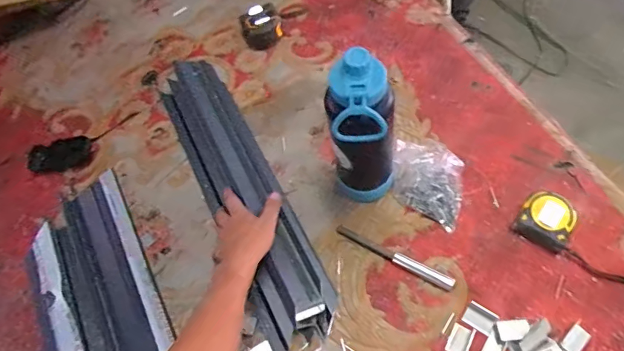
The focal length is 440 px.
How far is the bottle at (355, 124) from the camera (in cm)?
62.0
